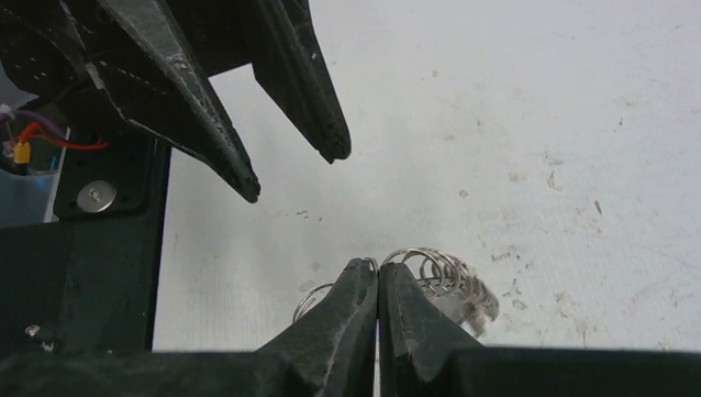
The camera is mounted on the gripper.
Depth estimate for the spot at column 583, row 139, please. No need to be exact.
Approximately 408 mm.
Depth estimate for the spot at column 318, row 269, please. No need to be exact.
Approximately 357 mm.
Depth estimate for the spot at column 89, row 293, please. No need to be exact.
Approximately 355 mm.
